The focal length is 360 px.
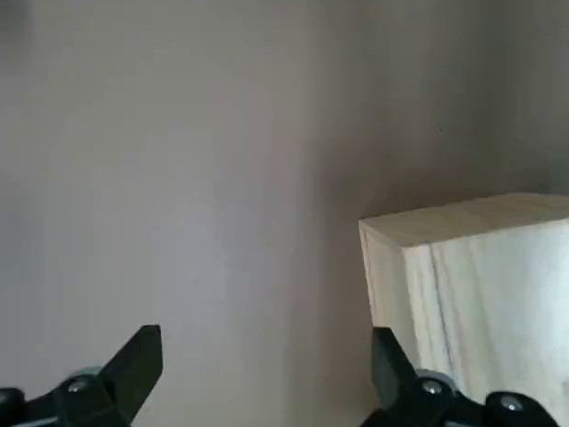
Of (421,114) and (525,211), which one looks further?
(421,114)

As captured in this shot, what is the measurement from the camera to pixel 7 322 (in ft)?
1.868

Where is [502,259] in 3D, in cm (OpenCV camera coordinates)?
(22.0, 4.6, 35.7)

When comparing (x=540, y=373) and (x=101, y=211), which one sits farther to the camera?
(x=101, y=211)

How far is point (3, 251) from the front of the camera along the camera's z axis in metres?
0.557

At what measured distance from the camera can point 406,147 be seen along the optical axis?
0.549m

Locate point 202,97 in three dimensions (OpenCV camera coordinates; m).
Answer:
(-0.122, -0.173, 0.536)

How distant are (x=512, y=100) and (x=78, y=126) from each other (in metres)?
0.660

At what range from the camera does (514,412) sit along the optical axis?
85 millimetres

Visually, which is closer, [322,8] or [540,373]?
[540,373]

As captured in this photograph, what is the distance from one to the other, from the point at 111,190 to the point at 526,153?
0.648 m

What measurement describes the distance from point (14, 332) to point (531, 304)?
2.377ft

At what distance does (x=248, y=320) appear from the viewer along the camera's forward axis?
0.576 metres

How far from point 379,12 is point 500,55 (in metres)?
0.196

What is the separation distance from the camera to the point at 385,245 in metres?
0.423

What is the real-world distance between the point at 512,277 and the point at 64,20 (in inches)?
26.44

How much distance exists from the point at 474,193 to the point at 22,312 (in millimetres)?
741

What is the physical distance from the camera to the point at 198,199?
1.813 feet

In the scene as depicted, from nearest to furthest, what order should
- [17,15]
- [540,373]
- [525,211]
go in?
[540,373] → [525,211] → [17,15]

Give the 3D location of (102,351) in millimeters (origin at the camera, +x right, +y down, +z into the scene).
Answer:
(-294, 224, 577)

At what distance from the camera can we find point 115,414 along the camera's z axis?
80 millimetres

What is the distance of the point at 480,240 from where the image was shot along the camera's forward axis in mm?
354

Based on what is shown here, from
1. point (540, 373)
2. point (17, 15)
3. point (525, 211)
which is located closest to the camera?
point (540, 373)
